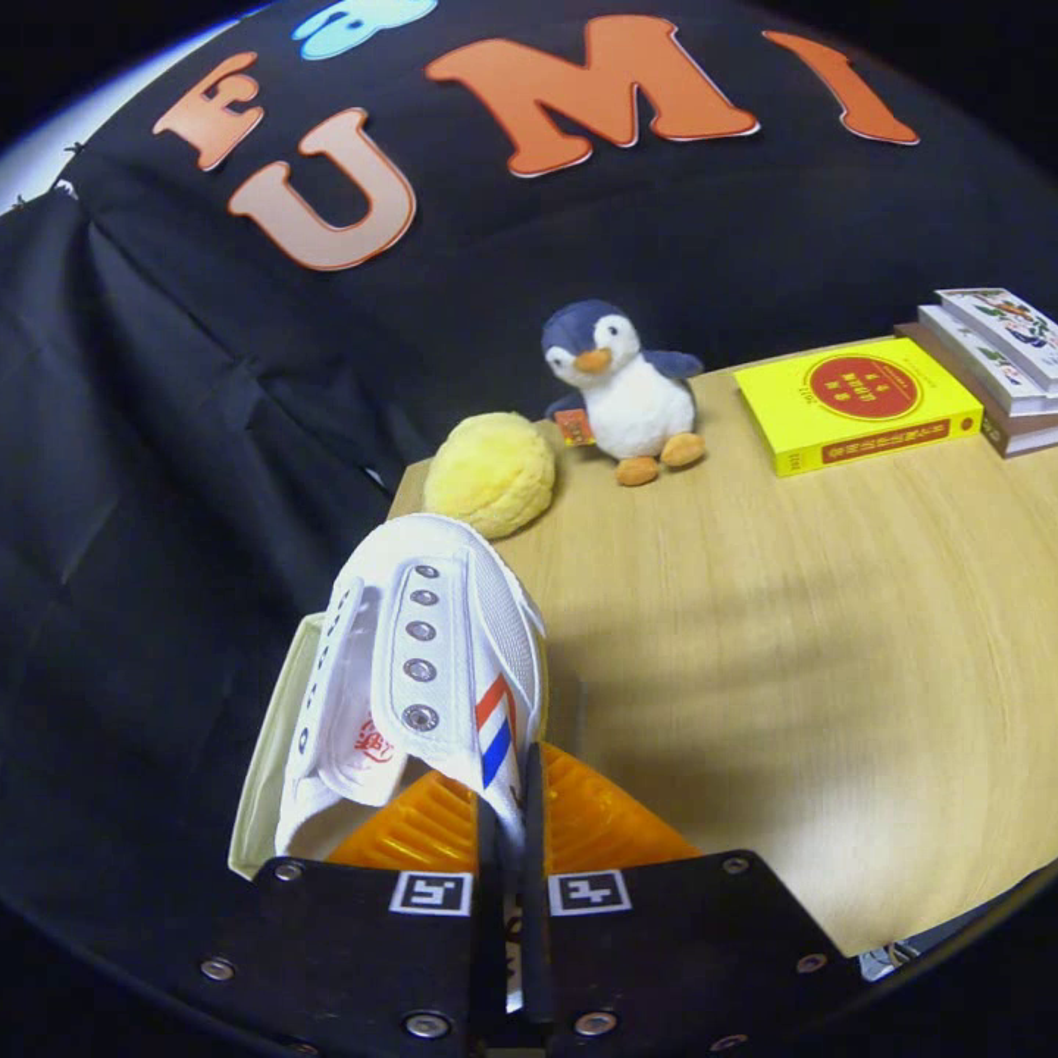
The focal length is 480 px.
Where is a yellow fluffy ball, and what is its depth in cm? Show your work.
Location: (490, 468)
Opposite edges: (440, 448), (551, 498)
Size in pixels = √((551 − 440)² + (498 − 448)²) = 122 px
Real size ≈ 14.0 cm
Distance = focal length × real size ÷ size in pixels = 480 × 14.0 ÷ 122 = 55.1 cm
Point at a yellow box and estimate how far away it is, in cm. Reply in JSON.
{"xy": [855, 401], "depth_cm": 39.4}
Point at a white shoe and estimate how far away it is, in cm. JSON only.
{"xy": [425, 688], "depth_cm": 13.0}
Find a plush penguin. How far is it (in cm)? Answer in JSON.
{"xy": [628, 376], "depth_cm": 46.0}
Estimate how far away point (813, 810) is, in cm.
23.9
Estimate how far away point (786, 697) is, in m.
0.31
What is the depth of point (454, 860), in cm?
7.9
